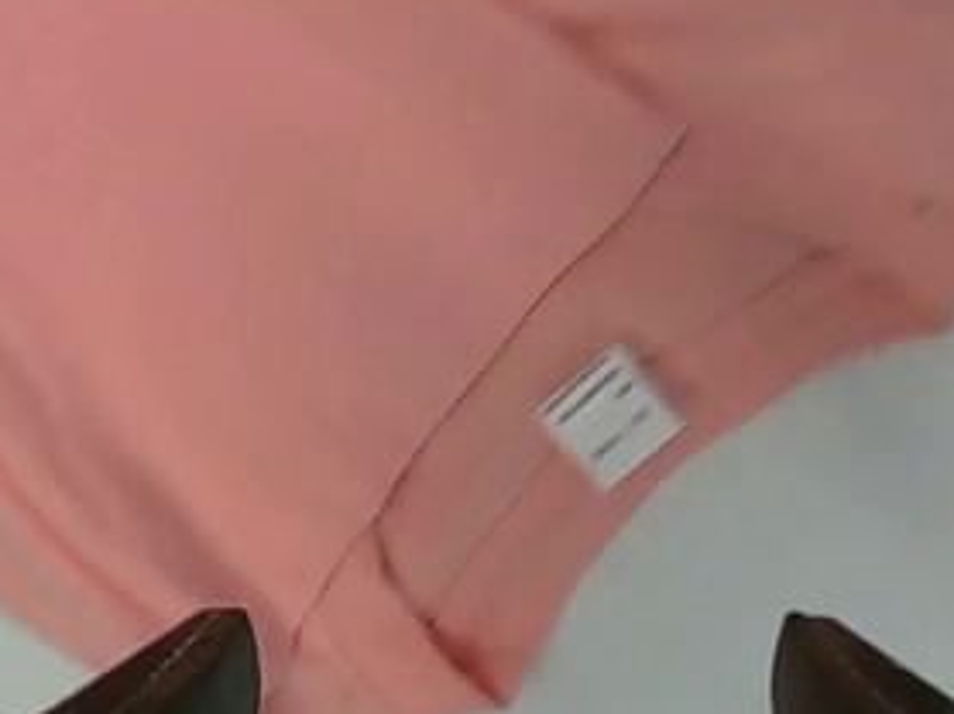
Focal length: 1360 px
Operator: Give the pixel coordinates of the white label.
Robot: [609, 420]
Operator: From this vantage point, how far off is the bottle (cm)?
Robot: no bottle in this image
